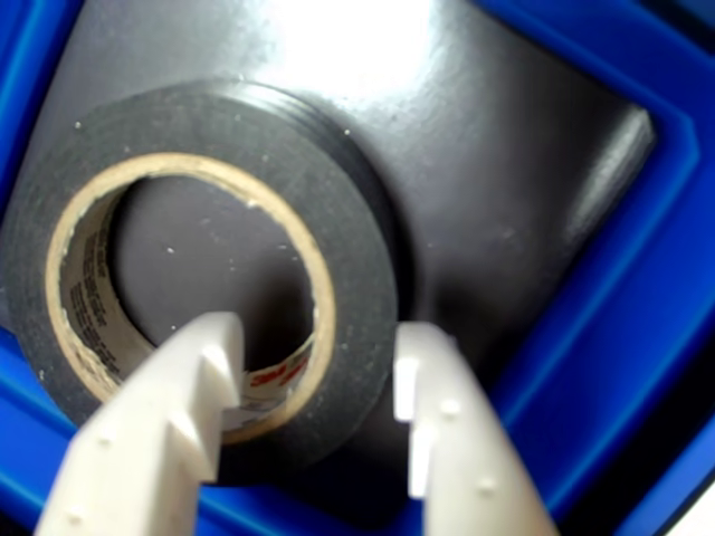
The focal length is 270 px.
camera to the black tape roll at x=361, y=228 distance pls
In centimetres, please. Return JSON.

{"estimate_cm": 9.2}

